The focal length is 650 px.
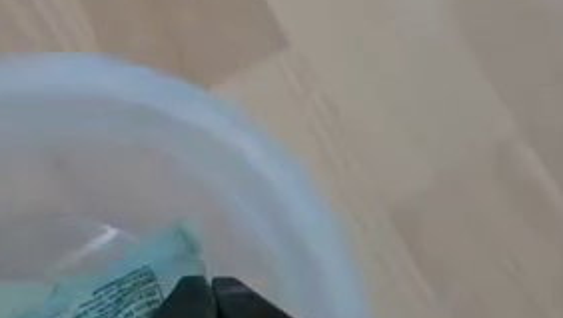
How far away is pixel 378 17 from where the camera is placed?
0.683 ft

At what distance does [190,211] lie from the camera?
0.570 feet

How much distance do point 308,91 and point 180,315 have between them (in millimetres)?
118

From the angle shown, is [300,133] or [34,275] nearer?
[34,275]

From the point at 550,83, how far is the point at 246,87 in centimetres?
9.4

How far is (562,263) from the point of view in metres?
0.204

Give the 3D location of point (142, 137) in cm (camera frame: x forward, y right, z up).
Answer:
(17.3, -3.8, 0.6)

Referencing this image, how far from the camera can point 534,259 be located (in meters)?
0.202

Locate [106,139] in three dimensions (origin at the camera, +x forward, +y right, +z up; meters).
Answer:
(0.171, -0.047, 0.005)

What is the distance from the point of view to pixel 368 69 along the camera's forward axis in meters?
0.203

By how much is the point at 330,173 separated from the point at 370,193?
0.013m

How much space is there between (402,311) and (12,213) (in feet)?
0.359

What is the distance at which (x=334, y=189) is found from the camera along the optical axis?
0.190 metres

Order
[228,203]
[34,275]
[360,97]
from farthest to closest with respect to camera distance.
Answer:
[360,97] → [228,203] → [34,275]

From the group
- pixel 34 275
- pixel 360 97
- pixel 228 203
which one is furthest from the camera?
pixel 360 97

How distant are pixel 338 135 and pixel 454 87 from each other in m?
0.040

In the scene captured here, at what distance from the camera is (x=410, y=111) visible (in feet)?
0.666

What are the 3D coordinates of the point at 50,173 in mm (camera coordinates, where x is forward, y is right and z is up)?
(165, -62, -4)

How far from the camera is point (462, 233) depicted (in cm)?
19.8

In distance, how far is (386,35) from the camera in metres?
0.207

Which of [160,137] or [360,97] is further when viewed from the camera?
[360,97]

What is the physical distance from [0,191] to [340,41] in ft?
0.356
